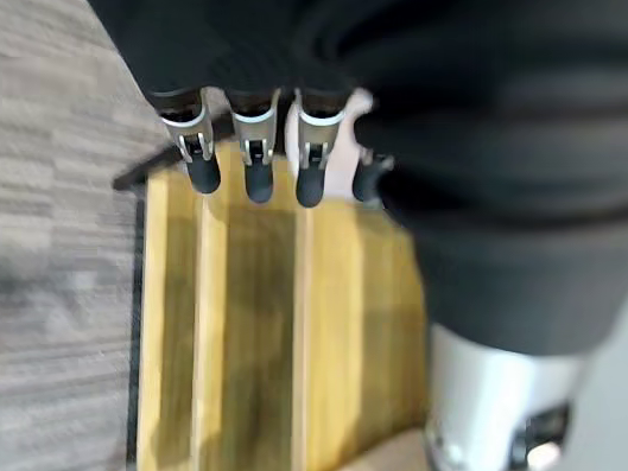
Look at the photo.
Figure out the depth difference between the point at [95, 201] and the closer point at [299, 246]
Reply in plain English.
292 mm, approximately.
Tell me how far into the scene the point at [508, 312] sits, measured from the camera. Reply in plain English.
Roughly 70 mm from the viewpoint.
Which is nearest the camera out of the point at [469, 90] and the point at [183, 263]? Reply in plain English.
The point at [469, 90], by the look of it.
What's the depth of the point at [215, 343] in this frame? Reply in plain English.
The point at [215, 343] sits about 459 mm away.
